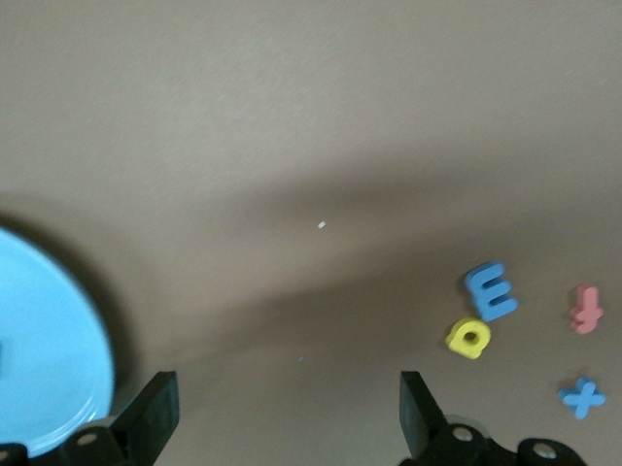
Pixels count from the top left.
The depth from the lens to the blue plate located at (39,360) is 9.7 inches.
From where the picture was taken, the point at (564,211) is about 9.4 inches away.
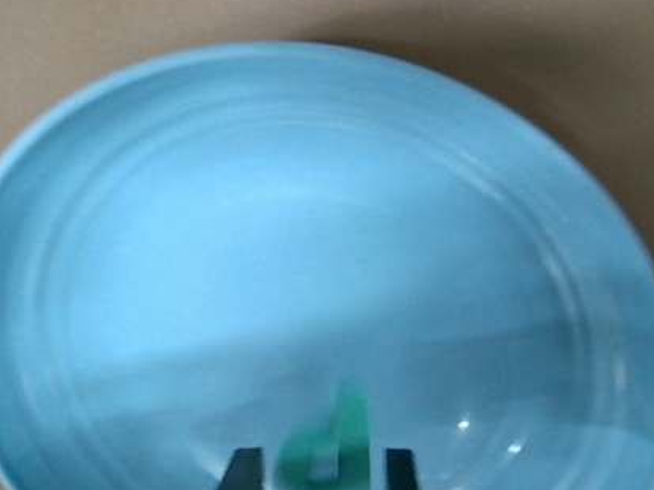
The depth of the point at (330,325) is 6.8 inches.
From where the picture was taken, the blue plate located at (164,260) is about 6.8 inches away.
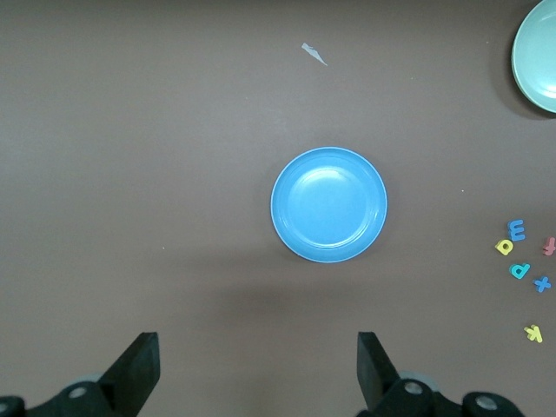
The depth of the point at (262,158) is 23.1 inches.
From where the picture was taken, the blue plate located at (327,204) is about 23.0 inches away.
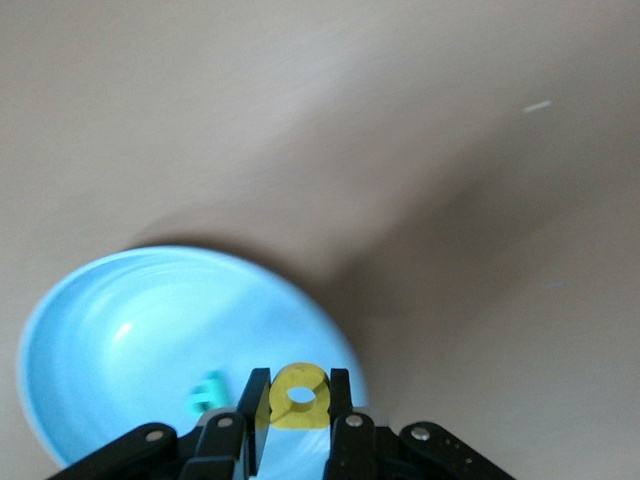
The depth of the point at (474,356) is 8.9 inches.
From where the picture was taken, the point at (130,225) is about 8.5 inches away.
